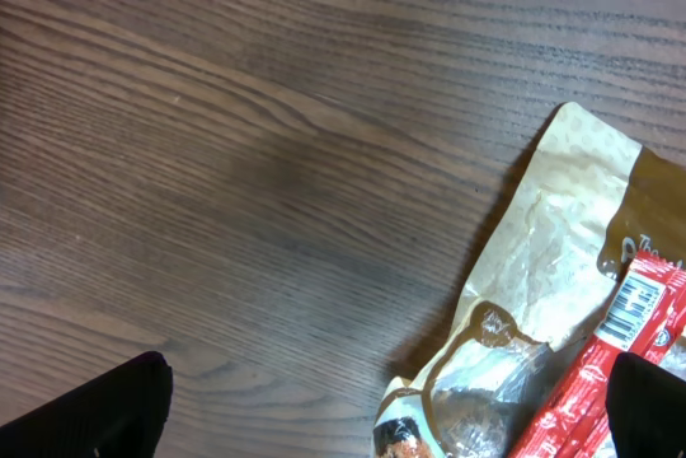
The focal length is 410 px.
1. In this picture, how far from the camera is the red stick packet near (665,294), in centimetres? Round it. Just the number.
17
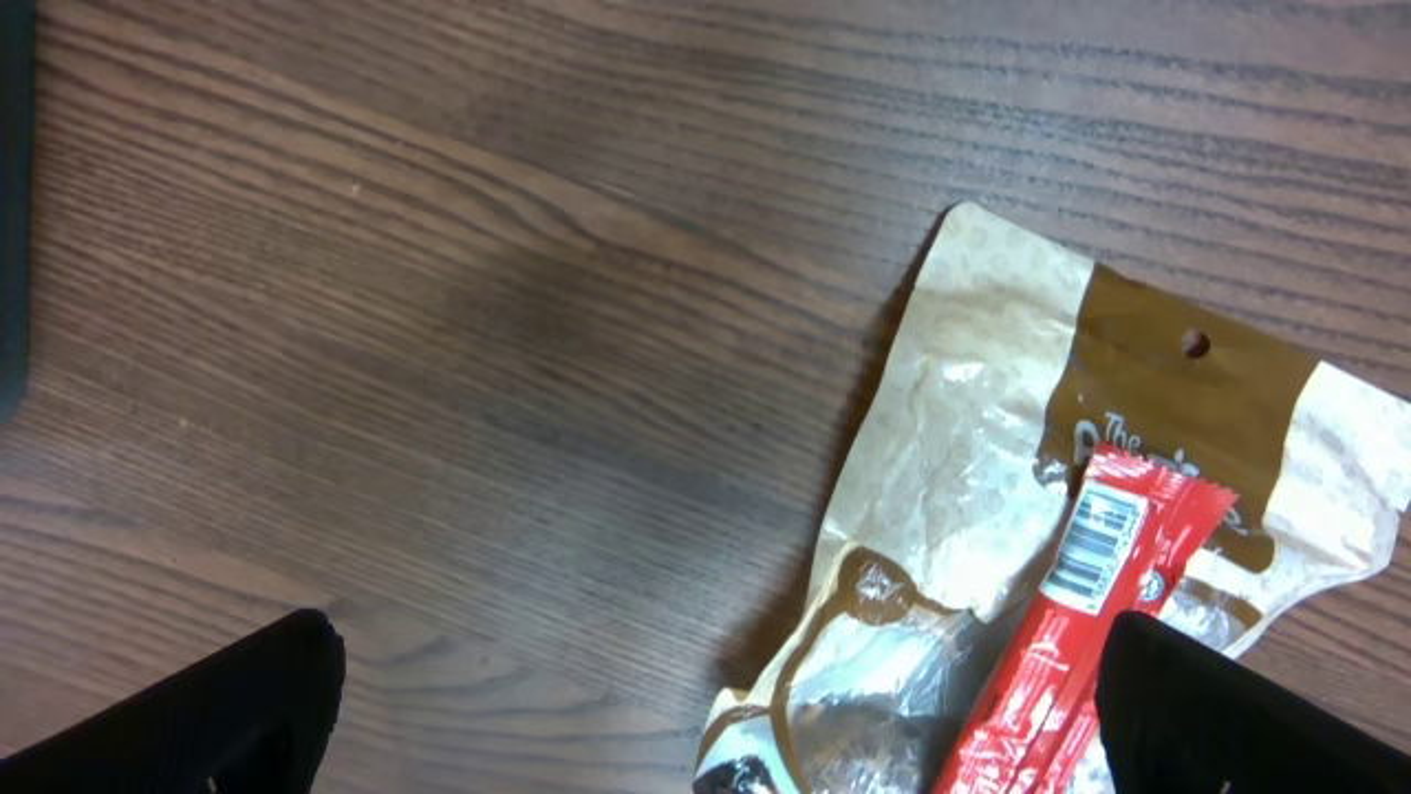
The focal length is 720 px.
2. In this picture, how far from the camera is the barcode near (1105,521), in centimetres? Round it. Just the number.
18
